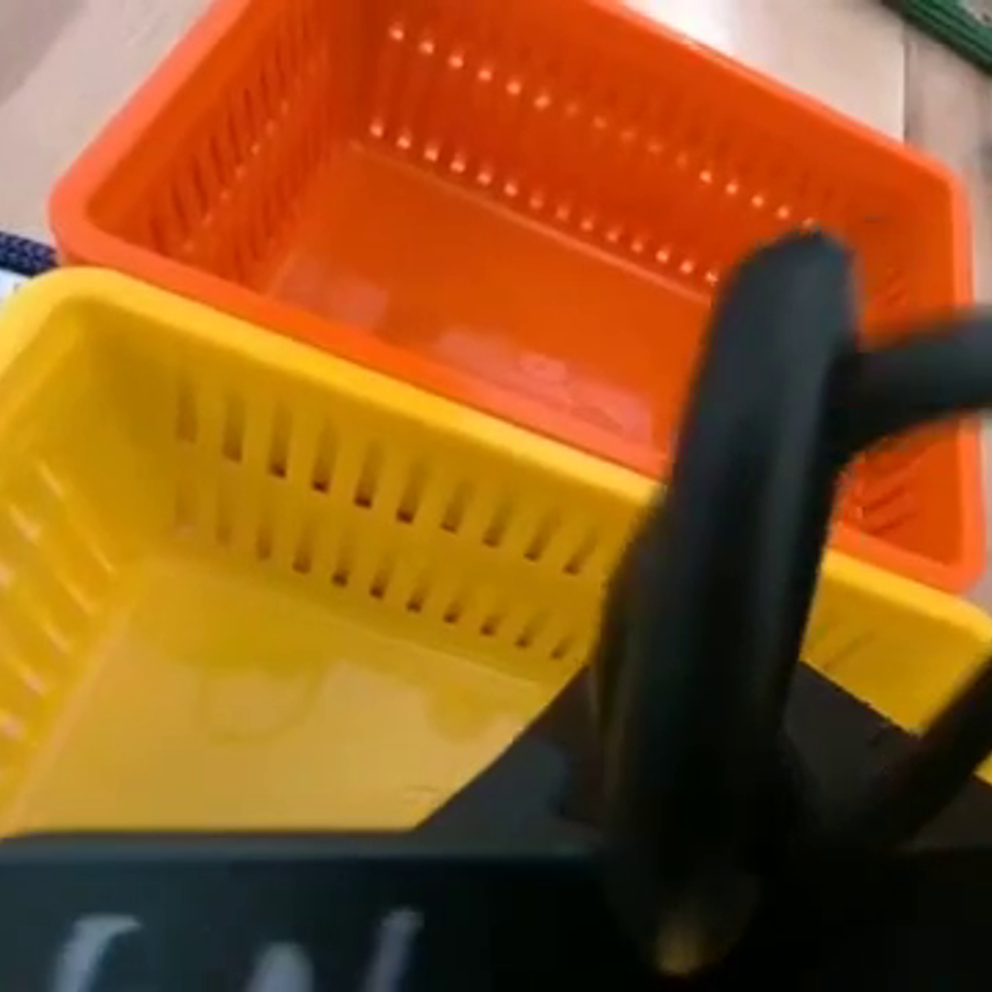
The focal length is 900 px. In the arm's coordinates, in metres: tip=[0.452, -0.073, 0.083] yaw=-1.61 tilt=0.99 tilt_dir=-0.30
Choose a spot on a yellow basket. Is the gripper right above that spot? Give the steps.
Yellow basket: at (194, 593)
Spot straight below the gripper: (504, 826)
Error right in the image: about -0.064 m
Error up in the image: about 0.030 m
Image right, in the arm's axes = (cos(yaw), sin(yaw)) = (cos(-1.61), sin(-1.61)) = (-0.039, -0.999)
Image up, in the arm's axes = (-sin(yaw), cos(yaw)) = (0.999, -0.039)
Move = error right * image right + error up * image up = -0.064 * (-0.039, -0.999) + 0.030 * (0.999, -0.039) = (0.032, 0.063) m
Goal = tip + move = (0.452, -0.073) + (0.032, 0.063) = (0.484, -0.010) m
Distance to move = sqrt(0.032^2 + 0.063^2) = 0.071 m
Lined up (within 0.02 m)? 0.071 >= 0.02, so no
